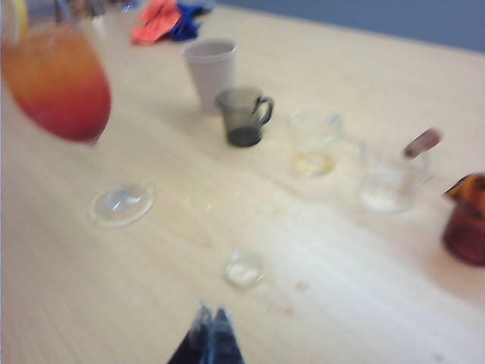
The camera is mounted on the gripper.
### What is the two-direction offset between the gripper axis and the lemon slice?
7.2 inches left, 1.4 inches up

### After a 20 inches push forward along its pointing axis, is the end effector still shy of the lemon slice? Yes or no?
no

